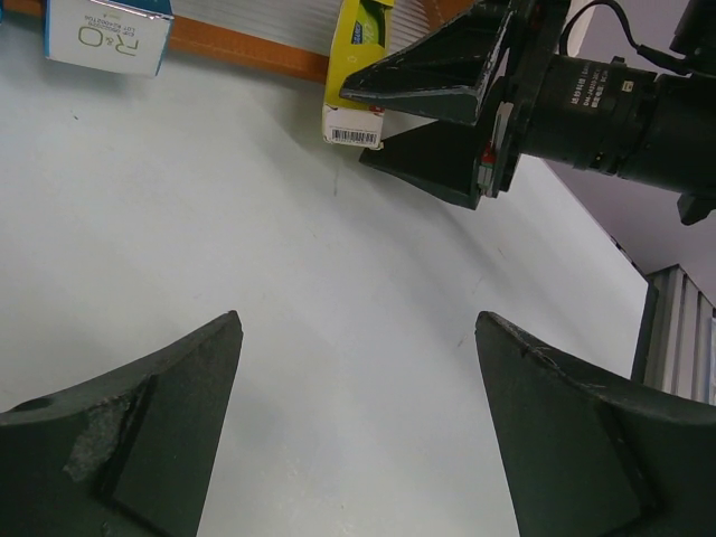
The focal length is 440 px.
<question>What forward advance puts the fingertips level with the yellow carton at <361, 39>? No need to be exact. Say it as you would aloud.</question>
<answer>Eight inches</answer>
